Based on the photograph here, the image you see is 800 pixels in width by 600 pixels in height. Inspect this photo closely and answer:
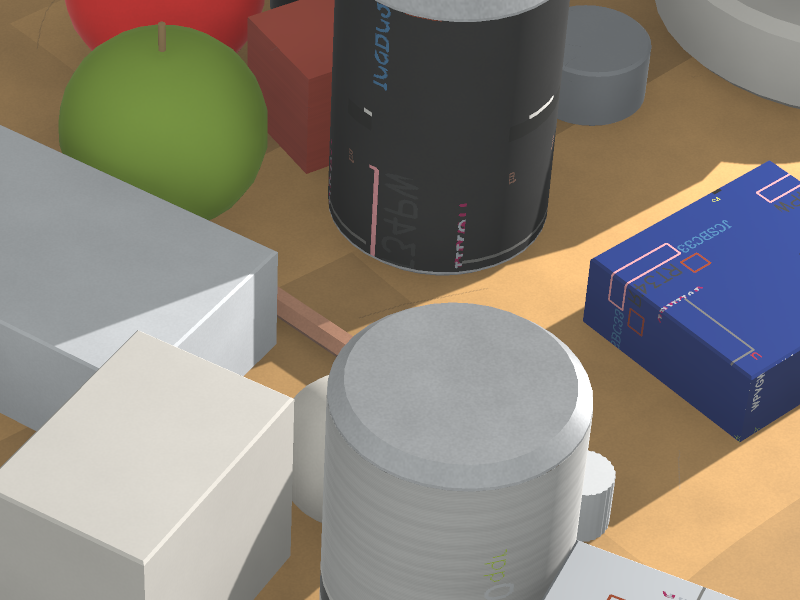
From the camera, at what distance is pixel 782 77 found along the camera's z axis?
92.3 cm

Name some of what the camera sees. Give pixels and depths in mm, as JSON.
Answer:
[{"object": "cylinder", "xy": [602, 66], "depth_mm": 908}]

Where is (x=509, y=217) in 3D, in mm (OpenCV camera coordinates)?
(35, -27, 845)

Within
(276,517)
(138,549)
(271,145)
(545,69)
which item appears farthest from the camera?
(271,145)

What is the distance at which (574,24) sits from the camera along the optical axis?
92.6cm

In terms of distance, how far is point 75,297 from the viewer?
2.565 feet

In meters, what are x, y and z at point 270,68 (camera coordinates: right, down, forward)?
(-0.044, -0.079, 0.890)

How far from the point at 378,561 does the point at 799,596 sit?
0.547 feet

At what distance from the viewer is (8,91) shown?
36.26 inches

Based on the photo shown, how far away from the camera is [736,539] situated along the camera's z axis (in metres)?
0.775

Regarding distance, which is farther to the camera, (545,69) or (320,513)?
(545,69)

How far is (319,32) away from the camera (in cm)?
88.7

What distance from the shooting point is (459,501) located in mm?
624

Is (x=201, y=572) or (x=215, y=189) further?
(x=215, y=189)

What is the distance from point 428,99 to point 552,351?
0.566 ft

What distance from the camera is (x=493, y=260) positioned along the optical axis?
0.854 meters

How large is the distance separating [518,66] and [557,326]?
9.0 centimetres

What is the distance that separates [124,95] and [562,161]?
6.48 inches
